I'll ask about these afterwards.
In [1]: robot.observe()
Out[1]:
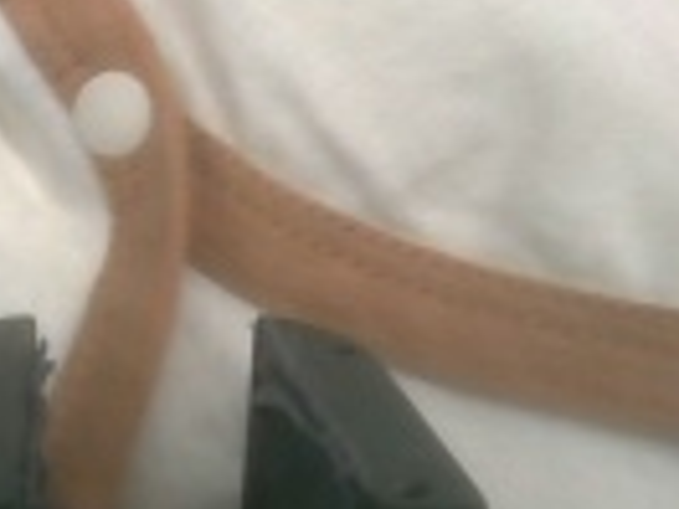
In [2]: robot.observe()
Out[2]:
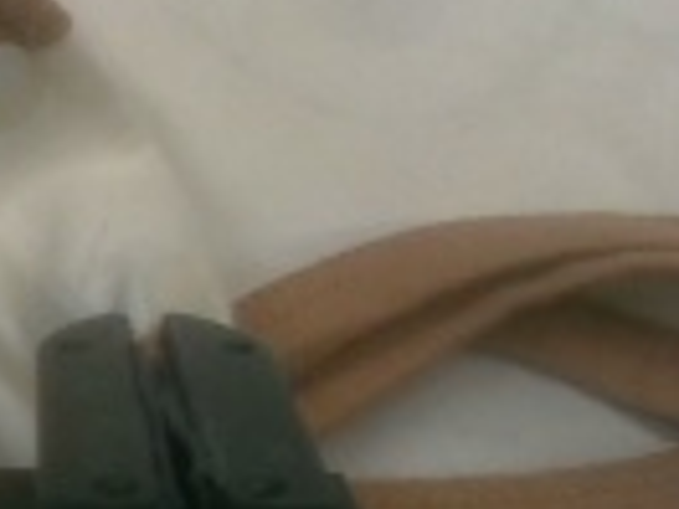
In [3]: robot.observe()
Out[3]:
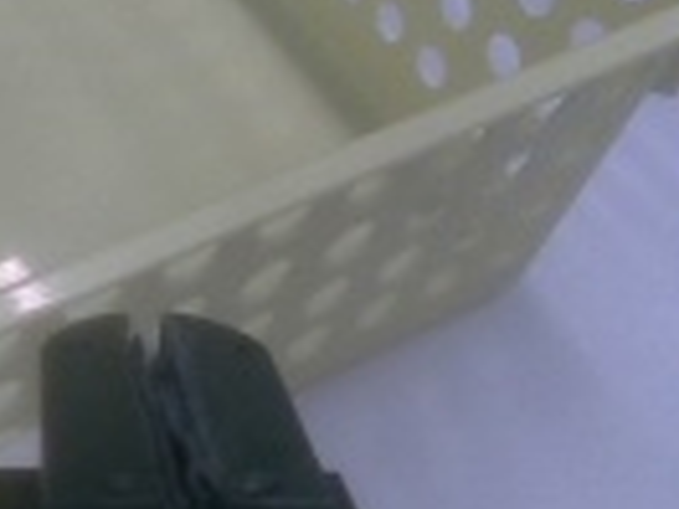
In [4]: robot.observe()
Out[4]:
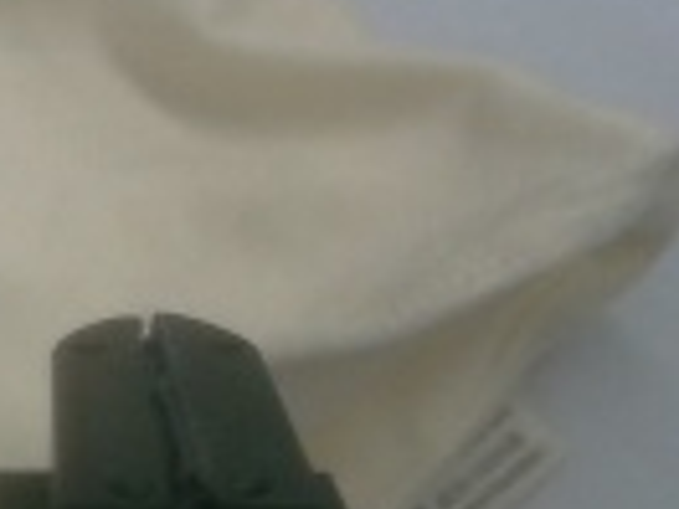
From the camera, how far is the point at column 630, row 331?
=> Around 15.9 cm
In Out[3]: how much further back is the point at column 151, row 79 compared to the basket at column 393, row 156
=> Around 11.1 cm
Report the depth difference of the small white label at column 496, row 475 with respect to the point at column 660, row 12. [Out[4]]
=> Around -4.0 cm
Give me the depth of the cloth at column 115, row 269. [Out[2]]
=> Around 12.1 cm
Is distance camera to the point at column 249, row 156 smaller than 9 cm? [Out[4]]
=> No
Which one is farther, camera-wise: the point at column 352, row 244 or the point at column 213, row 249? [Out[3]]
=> The point at column 352, row 244
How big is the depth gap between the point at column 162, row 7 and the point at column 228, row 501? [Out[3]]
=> Around 20.0 cm
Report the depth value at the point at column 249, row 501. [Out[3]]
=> Around 7.7 cm
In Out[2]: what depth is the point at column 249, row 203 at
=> Around 15.1 cm
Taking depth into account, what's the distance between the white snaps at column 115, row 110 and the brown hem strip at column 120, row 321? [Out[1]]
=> Around 2.8 cm
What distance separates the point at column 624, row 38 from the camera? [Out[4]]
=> Around 18.3 cm
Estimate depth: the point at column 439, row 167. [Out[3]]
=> Around 17.6 cm
